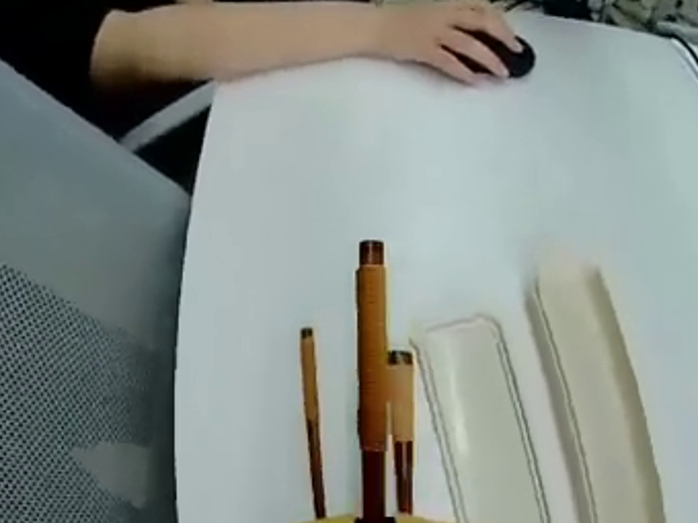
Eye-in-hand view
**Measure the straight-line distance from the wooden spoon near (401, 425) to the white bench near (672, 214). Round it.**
29 cm

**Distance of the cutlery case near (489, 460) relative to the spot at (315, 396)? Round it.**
11 cm

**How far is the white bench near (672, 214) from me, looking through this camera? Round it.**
29 cm

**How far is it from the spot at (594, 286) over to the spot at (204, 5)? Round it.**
43 cm

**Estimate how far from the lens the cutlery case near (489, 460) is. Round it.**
23 cm

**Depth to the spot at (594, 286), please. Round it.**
25 cm

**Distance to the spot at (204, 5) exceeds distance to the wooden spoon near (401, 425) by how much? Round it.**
13 cm

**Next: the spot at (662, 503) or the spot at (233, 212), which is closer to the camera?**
The spot at (662, 503)

